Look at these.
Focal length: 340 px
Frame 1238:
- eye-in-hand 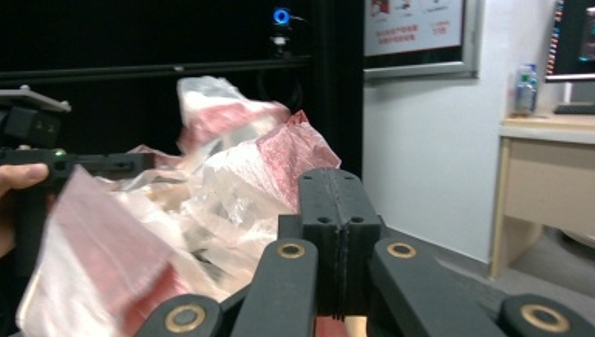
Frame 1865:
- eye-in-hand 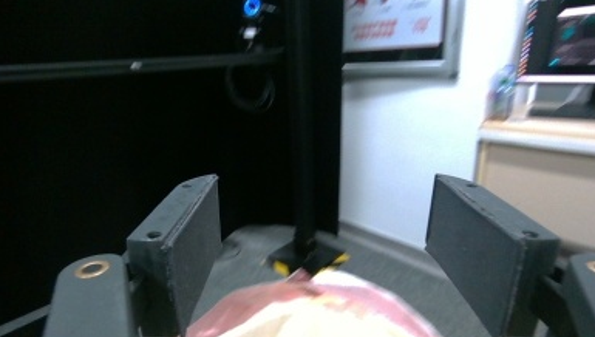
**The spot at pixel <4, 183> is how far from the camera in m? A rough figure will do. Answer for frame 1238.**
0.3 m from the camera.

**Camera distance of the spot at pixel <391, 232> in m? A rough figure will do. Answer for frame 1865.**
About 1.8 m from the camera.

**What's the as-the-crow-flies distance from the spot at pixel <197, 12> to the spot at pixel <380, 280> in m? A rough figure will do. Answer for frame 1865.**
Straight line: 1.4 m.

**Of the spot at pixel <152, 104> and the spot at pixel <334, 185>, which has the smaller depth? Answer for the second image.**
It's the spot at pixel <152, 104>.

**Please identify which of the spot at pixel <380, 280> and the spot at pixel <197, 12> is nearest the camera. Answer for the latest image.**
Should be the spot at pixel <197, 12>.

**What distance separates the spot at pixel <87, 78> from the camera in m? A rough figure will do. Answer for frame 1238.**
1.1 m or so.

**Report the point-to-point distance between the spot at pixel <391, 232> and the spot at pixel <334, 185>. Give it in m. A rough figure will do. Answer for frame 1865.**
Roughly 0.4 m in a straight line.

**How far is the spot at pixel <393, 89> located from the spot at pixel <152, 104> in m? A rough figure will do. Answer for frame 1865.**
I get 1.0 m.

